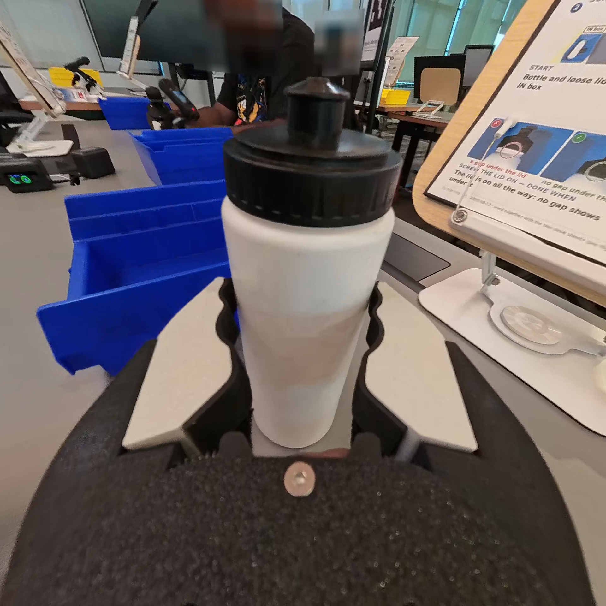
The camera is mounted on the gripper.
Query: Tell me the distance from the viewpoint to the spot at pixel (597, 588). Report lengths in cm.
Result: about 15.6 centimetres
Query: Compared with the spot at pixel (455, 263), is the spot at pixel (537, 393) closer to the camera?
Result: yep
Query: Estimate how far the spot at pixel (537, 393) lies from the spot at pixel (62, 290) in the physical scene. Report lengths in cm.
Result: about 55.6 centimetres
Query: Between the spot at pixel (19, 202) and the spot at pixel (87, 430), what's the distance in cm?
Result: about 75.5 centimetres
Query: Identify the one closer to the camera: the spot at pixel (33, 265) or the spot at pixel (19, 202).
Result: the spot at pixel (33, 265)
Query: please estimate depth for the spot at pixel (87, 430)
Report lengths in cm.
Result: about 6.0 centimetres
